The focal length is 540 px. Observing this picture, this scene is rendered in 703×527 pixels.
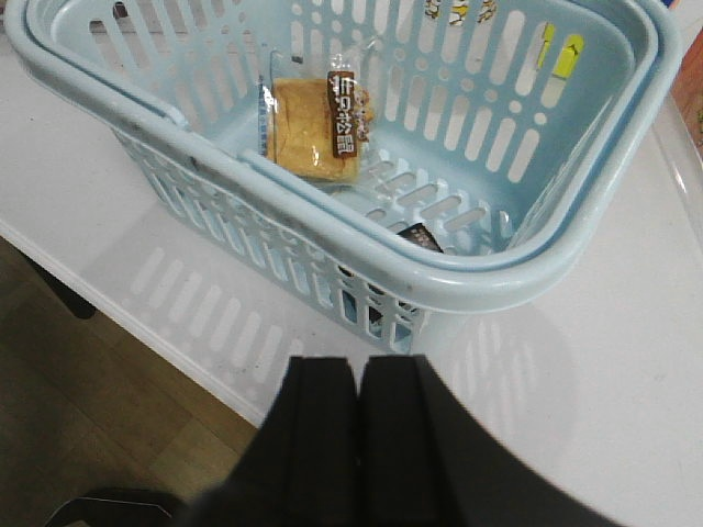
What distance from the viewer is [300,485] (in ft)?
0.247

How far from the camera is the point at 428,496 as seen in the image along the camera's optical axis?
0.247 ft

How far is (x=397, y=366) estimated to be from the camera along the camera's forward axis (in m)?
0.110

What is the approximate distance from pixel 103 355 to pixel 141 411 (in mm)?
161

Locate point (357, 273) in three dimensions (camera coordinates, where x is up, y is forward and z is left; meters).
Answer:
(-0.010, 0.221, -0.004)

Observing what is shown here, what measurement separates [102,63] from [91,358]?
101.2 centimetres

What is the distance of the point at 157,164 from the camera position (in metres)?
0.339

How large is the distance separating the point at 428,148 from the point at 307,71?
0.392ft

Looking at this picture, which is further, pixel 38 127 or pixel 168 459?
pixel 168 459

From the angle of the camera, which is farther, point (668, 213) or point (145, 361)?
point (145, 361)

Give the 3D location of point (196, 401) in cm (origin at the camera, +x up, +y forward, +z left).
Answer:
(-31.8, 114.8, 32.1)

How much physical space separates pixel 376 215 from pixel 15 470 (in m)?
1.039

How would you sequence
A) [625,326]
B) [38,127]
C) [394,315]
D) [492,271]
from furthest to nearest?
1. [38,127]
2. [625,326]
3. [394,315]
4. [492,271]

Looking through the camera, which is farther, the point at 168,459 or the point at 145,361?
the point at 145,361

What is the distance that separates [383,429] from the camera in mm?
90

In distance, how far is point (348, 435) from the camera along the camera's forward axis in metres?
0.087

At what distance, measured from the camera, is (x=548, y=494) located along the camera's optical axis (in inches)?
2.75

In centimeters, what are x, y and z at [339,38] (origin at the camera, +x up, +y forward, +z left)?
(16.7, 42.9, 0.6)

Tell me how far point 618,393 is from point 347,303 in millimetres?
195

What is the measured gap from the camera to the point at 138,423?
1124mm

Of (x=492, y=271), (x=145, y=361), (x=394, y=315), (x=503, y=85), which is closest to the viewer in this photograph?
(x=492, y=271)

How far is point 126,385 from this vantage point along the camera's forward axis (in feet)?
3.819

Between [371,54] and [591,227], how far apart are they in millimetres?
263
